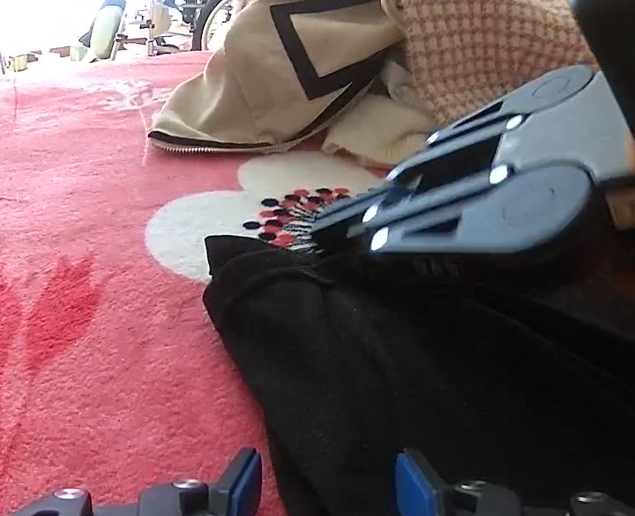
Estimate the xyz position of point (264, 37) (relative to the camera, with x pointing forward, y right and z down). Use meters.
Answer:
(0.418, -0.044, -0.184)

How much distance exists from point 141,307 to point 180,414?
0.068 m

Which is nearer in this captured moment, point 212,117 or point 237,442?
point 237,442

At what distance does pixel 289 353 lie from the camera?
197 millimetres

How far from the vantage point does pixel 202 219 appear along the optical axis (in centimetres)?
31.1

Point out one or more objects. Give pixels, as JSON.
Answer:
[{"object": "black garment", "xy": [503, 404]}]

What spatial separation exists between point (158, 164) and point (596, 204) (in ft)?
1.036

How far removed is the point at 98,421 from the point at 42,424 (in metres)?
0.022

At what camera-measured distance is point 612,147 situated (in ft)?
0.434

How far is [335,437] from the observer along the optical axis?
16.8 cm

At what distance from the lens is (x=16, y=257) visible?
26.1 centimetres

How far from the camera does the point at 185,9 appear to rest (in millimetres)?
1934

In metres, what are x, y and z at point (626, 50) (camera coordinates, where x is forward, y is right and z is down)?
(0.107, 0.073, -0.053)

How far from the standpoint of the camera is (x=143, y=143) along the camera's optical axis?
1.340 ft

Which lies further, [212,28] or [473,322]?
[212,28]

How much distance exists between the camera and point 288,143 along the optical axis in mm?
411

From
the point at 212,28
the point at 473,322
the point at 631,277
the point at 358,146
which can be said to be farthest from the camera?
the point at 212,28

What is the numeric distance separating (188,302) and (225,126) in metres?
0.223
